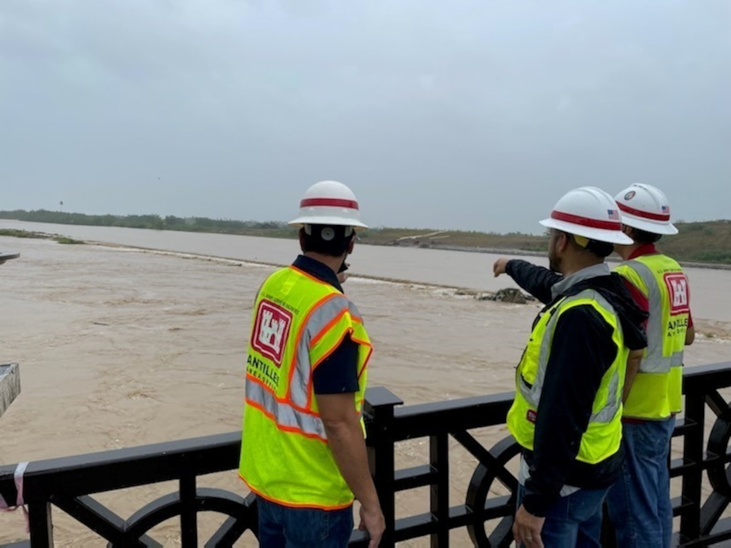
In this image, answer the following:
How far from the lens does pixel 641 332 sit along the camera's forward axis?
1986 mm

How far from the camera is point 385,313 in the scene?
20.8 m

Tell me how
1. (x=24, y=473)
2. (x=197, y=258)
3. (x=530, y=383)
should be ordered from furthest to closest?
1. (x=197, y=258)
2. (x=530, y=383)
3. (x=24, y=473)

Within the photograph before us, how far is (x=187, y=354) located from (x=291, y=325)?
39.2 ft

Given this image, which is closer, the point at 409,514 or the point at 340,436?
the point at 340,436

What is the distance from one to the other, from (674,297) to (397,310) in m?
18.8

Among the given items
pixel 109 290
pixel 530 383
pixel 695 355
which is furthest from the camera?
pixel 109 290

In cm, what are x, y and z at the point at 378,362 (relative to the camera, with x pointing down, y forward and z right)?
(209, 1355, 31)

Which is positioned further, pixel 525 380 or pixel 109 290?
pixel 109 290

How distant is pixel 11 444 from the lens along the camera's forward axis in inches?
288

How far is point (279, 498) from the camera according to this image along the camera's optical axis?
1.79m

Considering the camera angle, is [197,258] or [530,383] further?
[197,258]

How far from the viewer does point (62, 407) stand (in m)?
8.88

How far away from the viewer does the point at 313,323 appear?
1712 mm

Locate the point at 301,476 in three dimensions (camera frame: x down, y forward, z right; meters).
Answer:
(0.62, 1.77, -0.20)

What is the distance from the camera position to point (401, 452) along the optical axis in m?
7.35

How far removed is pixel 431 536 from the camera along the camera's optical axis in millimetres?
2379

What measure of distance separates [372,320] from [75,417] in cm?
1163

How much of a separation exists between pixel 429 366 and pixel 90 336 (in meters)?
8.30

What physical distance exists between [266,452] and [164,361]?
11.2 meters

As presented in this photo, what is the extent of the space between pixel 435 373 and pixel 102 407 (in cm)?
683

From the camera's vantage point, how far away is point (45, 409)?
28.8 feet

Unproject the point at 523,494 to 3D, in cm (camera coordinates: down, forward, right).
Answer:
(83, 216, 59)
